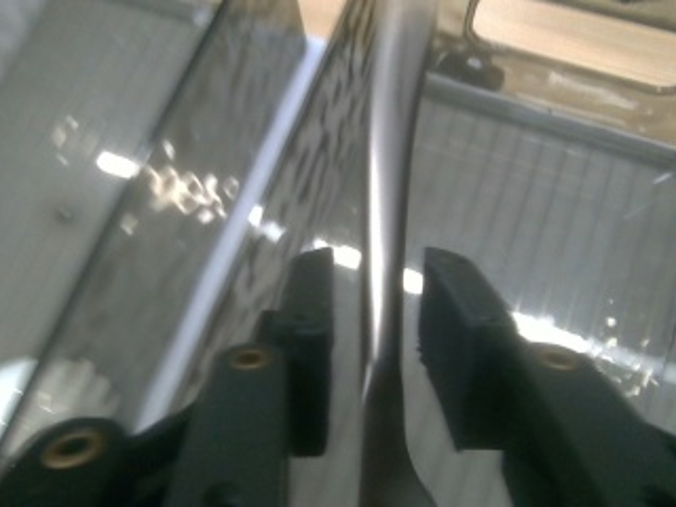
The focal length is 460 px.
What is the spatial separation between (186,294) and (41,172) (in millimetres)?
104

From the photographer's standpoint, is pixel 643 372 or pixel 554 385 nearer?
pixel 554 385

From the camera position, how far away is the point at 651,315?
18.7 cm

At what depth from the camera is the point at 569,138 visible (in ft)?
0.677

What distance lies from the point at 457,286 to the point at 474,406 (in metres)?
0.023

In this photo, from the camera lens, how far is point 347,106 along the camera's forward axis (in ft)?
0.589

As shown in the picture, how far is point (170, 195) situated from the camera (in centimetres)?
15.8

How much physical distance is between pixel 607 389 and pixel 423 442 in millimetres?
132

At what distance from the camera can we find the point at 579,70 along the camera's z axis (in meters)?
0.180

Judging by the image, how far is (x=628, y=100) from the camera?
183 millimetres

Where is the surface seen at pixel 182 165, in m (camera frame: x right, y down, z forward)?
(-0.054, -0.031, 0.159)

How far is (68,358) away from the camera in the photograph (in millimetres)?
137

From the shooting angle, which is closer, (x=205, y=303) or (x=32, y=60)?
(x=205, y=303)

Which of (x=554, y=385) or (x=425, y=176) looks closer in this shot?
(x=554, y=385)

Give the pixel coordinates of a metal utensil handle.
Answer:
[385, 191]

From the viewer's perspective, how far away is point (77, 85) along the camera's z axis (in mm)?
235

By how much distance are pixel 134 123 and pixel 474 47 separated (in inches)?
6.45

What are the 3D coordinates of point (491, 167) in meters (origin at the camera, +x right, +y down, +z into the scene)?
(0.069, -0.039, 0.207)
